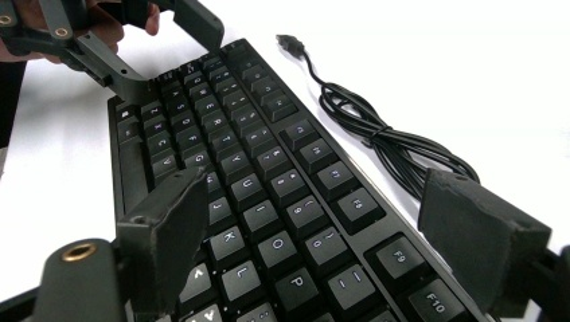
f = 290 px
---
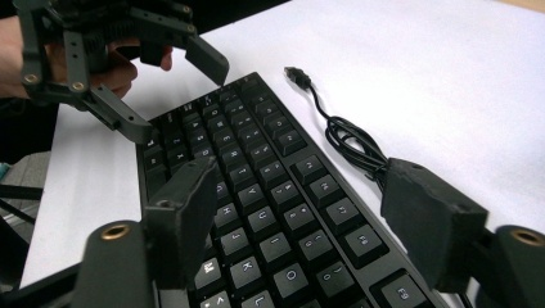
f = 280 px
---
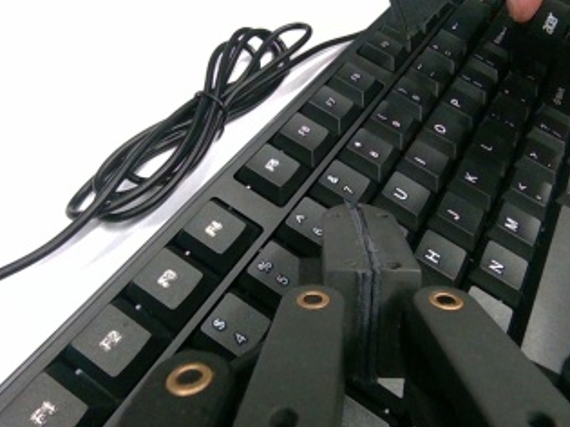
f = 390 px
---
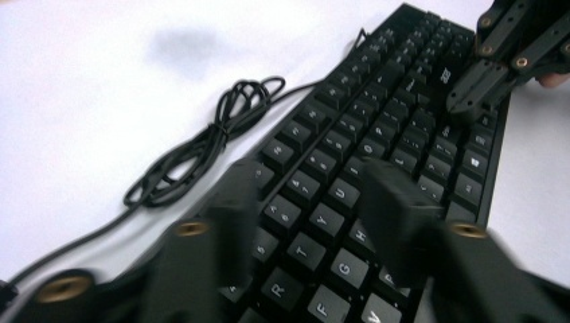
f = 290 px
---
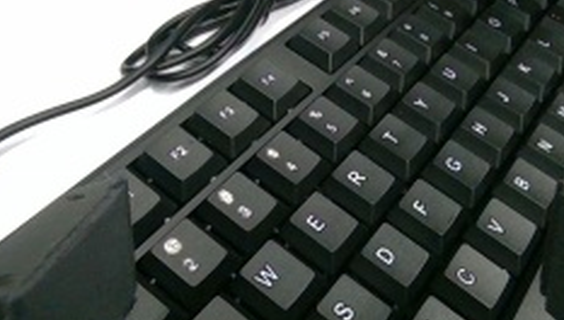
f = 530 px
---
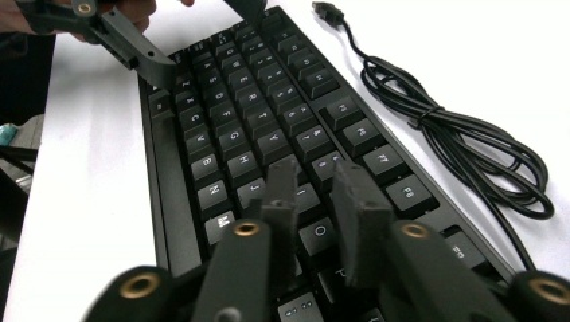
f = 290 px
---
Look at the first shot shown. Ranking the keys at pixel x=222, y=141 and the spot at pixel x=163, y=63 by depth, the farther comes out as the spot at pixel x=163, y=63.
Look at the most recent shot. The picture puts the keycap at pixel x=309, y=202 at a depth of 13 cm.
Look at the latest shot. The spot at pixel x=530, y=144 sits 14 cm from the camera.
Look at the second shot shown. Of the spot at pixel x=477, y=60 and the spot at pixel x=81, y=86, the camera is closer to the spot at pixel x=81, y=86.
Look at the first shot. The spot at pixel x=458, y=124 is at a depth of 18 cm.
